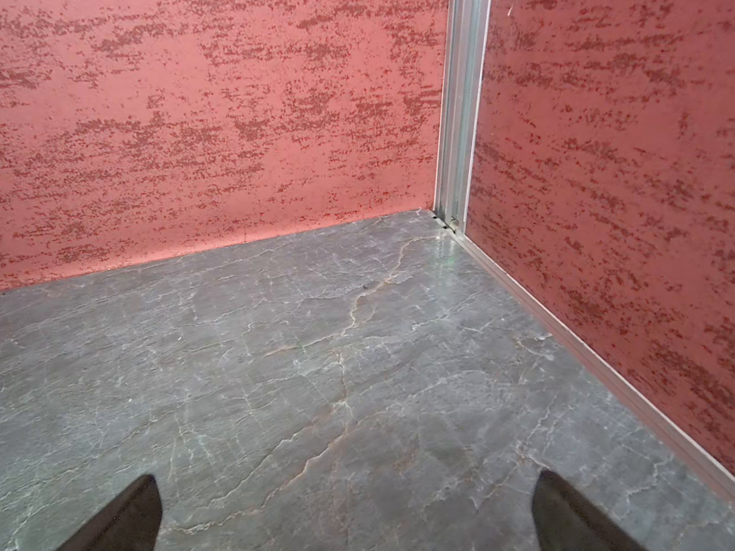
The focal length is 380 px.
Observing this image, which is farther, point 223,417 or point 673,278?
point 673,278

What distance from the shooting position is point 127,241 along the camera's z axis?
428 mm

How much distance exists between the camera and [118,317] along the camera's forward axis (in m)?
0.337

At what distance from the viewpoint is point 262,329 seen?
0.321m

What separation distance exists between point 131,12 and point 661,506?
513 mm

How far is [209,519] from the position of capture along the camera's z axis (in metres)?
0.198

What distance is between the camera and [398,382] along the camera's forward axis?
0.274 m

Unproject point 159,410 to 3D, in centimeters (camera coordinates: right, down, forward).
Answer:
(-14.8, 8.9, 25.5)

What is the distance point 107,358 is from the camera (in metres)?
0.296

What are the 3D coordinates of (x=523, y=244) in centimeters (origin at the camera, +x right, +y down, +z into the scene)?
(16.9, -3.2, 43.1)

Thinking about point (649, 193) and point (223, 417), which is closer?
point (223, 417)

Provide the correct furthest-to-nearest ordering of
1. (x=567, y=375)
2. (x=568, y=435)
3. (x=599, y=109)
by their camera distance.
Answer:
(x=599, y=109)
(x=567, y=375)
(x=568, y=435)

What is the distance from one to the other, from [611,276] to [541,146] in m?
0.131

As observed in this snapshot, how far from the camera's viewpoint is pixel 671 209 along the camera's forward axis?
277 millimetres

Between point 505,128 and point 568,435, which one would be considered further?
point 505,128

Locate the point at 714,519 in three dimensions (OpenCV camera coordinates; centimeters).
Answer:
(17.3, 11.4, 20.1)

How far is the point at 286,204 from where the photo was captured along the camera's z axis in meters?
0.471

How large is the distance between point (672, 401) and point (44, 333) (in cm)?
52.5

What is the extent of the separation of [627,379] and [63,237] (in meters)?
0.579

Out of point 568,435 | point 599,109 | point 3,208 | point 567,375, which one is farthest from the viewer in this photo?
point 3,208

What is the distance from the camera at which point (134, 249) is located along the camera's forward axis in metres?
0.434

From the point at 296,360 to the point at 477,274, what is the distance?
19.3 cm

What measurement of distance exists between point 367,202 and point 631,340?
0.317 meters
